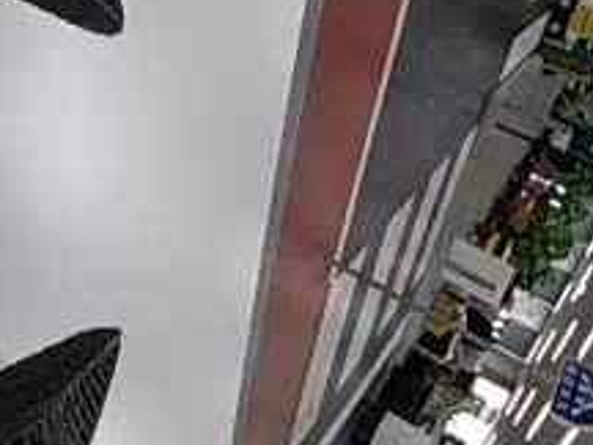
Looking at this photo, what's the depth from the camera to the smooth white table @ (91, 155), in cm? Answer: 38.4 cm
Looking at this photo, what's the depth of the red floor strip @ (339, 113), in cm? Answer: 291.3 cm
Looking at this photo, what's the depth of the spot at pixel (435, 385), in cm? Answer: 1029.9 cm
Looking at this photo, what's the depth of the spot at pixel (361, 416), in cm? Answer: 842.2 cm
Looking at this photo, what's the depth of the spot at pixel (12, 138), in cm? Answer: 32.9 cm
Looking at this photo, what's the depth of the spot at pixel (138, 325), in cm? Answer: 53.4 cm
